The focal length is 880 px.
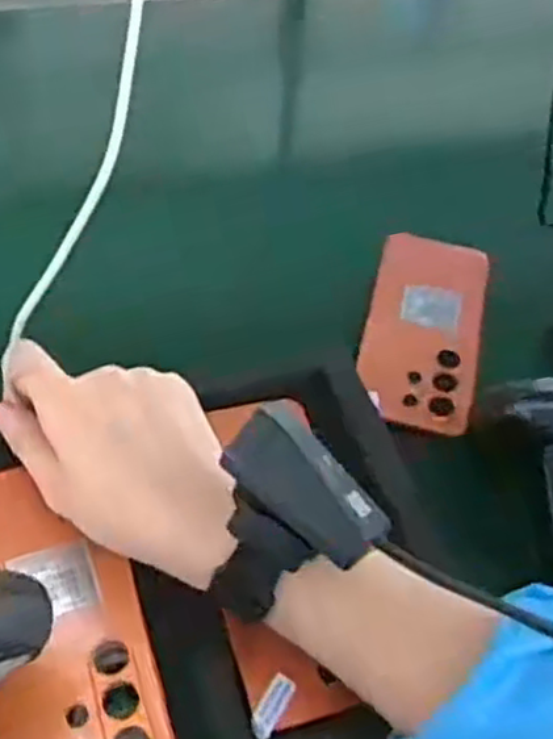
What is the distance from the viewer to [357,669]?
1.228 feet

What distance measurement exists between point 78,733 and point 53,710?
0.015m

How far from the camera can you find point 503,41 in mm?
1278

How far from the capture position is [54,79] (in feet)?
4.398

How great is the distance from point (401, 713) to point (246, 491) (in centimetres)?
11.1

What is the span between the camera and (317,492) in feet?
1.154

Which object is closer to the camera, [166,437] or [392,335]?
[166,437]

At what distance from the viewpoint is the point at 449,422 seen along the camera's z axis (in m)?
0.559

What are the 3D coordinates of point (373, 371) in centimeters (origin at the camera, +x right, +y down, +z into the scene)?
(6.4, 0.1, 58.2)

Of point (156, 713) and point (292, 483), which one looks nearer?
point (292, 483)

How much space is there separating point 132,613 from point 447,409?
0.786ft

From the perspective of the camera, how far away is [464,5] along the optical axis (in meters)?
1.302

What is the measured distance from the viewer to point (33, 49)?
130.6 cm

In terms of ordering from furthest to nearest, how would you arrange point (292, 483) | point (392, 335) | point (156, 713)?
point (392, 335)
point (156, 713)
point (292, 483)

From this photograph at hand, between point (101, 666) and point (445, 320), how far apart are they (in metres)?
0.321

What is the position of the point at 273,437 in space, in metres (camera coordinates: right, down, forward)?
(-0.001, 0.027, 0.361)

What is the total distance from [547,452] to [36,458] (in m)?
0.275

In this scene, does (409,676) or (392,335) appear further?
(392,335)

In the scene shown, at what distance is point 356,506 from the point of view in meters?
0.352

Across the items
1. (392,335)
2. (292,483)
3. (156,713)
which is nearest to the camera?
(292,483)

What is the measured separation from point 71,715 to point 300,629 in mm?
112

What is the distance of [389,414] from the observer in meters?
0.569

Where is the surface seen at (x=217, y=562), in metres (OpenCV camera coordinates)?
(-0.026, 0.083, 0.385)
